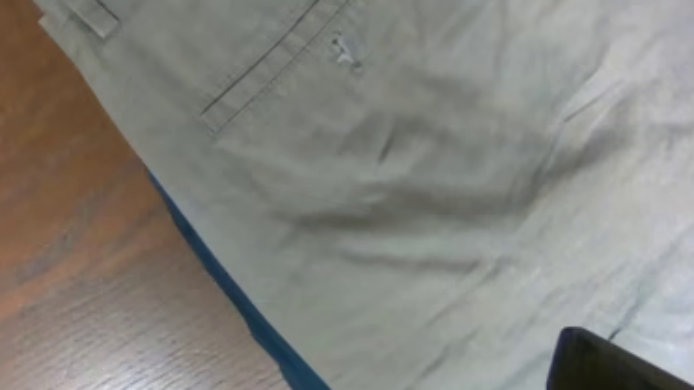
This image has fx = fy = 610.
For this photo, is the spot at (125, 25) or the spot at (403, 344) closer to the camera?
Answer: The spot at (125, 25).
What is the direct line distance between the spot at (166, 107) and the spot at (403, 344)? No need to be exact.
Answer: About 16 cm.
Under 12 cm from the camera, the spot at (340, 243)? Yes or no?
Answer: No.
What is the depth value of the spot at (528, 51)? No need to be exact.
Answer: About 29 cm.
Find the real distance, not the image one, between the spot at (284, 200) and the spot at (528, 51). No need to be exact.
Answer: About 13 cm.
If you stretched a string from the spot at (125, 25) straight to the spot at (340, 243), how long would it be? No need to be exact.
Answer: About 14 cm.
